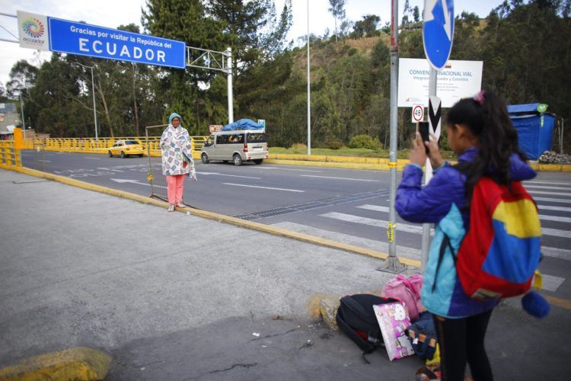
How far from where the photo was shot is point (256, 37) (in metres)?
36.1

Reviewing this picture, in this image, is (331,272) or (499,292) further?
(331,272)

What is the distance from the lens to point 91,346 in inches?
118

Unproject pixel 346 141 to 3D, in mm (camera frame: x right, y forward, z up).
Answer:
(7294, 45969, 5844)

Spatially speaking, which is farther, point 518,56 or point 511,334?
point 518,56

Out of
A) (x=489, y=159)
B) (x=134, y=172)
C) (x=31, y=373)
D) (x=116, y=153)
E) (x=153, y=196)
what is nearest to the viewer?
(x=489, y=159)

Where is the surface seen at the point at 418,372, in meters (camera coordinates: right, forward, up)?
(0.85, 2.46, -1.16)

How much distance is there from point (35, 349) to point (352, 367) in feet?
7.77

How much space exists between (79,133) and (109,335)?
70.3 meters

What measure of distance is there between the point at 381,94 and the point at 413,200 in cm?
4990

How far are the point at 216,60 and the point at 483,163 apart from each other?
2646cm

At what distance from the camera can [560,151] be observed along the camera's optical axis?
16828 millimetres

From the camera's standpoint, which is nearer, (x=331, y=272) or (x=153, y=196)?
(x=331, y=272)

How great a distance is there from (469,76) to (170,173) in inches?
554

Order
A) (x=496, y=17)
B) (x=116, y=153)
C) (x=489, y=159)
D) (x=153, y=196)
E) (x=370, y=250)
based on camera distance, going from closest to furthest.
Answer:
1. (x=489, y=159)
2. (x=370, y=250)
3. (x=153, y=196)
4. (x=116, y=153)
5. (x=496, y=17)

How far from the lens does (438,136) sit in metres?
3.18

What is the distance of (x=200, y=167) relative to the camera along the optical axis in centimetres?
2112

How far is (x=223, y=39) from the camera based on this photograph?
3034 centimetres

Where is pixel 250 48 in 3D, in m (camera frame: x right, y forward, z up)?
(-3.14, 35.03, 12.88)

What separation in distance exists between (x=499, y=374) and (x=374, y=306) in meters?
0.92

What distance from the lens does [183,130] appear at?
788 centimetres

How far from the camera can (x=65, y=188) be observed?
1131cm

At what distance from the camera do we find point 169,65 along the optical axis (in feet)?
71.9
